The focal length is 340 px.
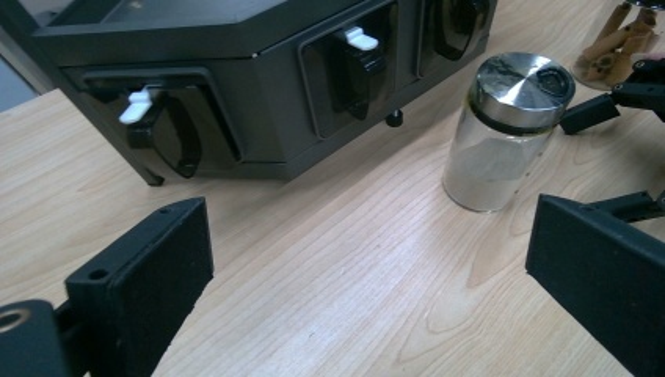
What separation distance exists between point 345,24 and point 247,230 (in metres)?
0.192

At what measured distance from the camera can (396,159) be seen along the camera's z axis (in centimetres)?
34.9

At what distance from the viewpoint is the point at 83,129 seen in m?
0.409

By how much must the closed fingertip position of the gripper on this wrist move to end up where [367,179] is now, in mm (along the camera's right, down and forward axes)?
(25, -16, 223)

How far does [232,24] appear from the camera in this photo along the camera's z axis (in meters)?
0.204

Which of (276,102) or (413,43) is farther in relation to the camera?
(413,43)

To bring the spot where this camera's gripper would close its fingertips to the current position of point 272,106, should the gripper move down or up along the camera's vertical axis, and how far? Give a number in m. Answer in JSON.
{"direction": "up", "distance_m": 0.068}

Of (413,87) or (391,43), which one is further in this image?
(413,87)

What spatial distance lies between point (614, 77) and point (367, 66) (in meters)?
0.310

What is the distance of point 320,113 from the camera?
286 millimetres

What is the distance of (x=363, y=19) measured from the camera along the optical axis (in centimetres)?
25.5

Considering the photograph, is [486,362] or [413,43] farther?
[413,43]

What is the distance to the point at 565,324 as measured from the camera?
0.251 meters

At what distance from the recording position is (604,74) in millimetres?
377

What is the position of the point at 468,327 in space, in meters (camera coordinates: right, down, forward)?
(0.101, 0.104, 0.254)

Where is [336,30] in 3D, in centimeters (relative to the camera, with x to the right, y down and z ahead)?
(0.3, -11.5, 24.7)

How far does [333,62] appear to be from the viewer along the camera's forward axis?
10.29 inches

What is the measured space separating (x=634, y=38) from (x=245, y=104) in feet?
1.291

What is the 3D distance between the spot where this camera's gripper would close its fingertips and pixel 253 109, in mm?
169

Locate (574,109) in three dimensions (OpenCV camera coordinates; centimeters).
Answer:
(24.4, -8.1, 34.1)

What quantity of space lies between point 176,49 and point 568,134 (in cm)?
37.5

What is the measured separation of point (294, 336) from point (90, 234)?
0.745ft

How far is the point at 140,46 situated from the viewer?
0.734 feet

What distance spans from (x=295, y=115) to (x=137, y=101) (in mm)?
112

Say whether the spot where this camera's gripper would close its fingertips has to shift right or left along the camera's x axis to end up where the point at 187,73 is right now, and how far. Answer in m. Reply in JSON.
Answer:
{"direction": "left", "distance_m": 0.108}
